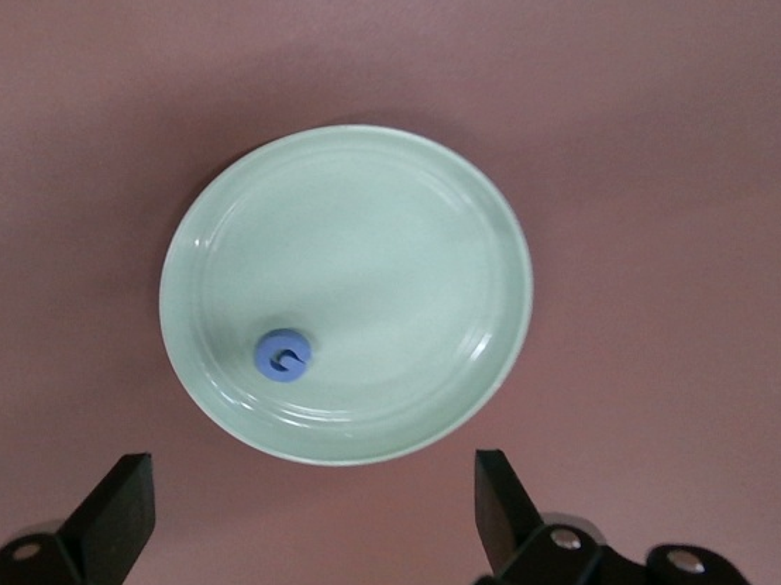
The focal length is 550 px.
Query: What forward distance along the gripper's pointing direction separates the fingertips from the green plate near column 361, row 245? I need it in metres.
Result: 0.143 m
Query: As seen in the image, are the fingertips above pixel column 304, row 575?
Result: Yes
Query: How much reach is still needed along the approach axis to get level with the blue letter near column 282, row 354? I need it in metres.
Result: 0.151 m
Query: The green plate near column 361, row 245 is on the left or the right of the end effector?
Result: Right
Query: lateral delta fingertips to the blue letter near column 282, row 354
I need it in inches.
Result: Left by 1.0 in
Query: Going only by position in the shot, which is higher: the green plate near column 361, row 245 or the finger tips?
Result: The green plate near column 361, row 245
